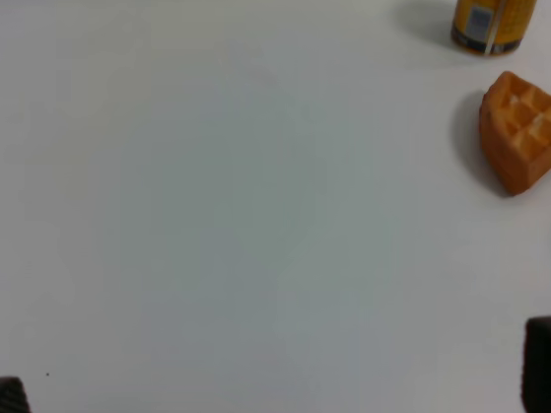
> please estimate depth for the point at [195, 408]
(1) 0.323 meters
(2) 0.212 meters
1
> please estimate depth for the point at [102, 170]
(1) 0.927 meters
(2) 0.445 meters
2
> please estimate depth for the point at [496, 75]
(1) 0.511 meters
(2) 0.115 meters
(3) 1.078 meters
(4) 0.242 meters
1
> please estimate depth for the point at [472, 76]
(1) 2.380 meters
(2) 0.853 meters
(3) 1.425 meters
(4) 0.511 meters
4
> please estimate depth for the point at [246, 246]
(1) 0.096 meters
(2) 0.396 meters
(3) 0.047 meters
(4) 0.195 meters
2
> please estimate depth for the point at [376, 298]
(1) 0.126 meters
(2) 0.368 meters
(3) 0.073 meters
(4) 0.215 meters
2
